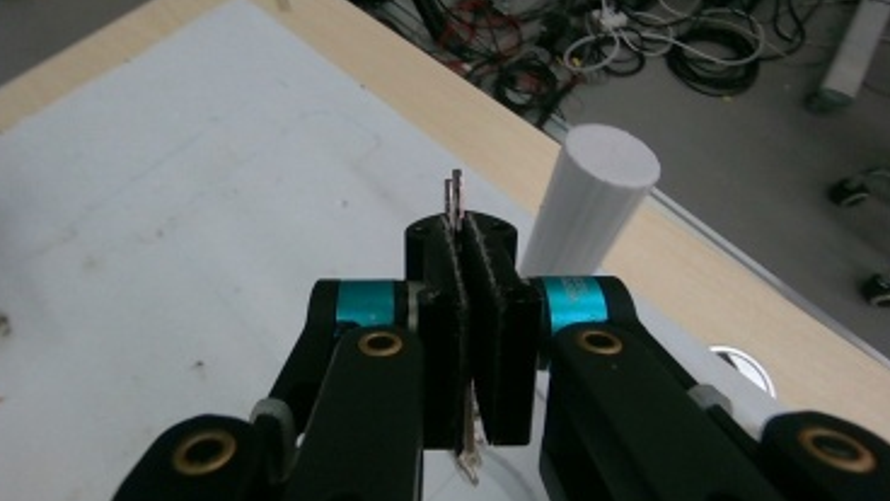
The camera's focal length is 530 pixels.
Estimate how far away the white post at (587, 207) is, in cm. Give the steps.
Actual size ~ 1.9 cm
Opposite edges: (546, 192), (628, 222)
Size in the image = sqrt((628 - 546)**2 + (222 - 192)**2) = 87 px
Distance = focal length * actual size / size in the image = 530 * 1.9 / 87 = 11.6 cm
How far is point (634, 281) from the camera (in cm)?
36.8
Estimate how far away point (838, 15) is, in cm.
136.8
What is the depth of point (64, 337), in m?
0.373
